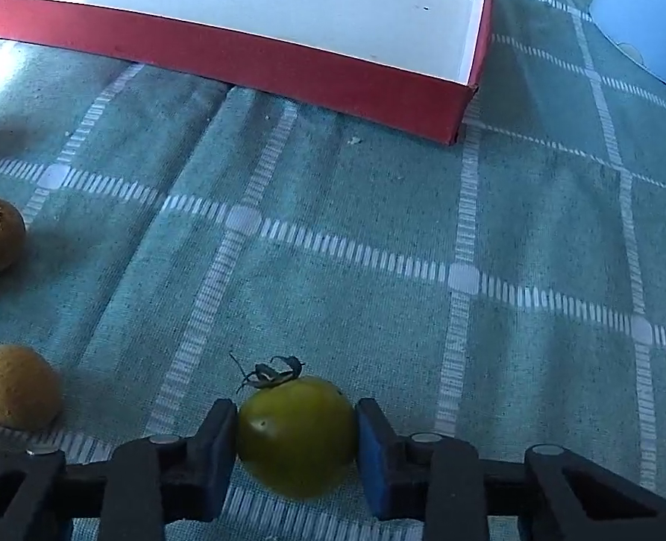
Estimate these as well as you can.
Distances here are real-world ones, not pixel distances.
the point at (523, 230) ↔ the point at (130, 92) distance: 19.8 cm.
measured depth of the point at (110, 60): 26.8 cm.
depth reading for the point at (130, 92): 25.2 cm.
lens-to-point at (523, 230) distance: 24.1 cm.
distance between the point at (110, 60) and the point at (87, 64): 1.3 cm.
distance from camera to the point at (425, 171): 25.2 cm.
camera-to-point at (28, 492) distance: 6.9 cm.
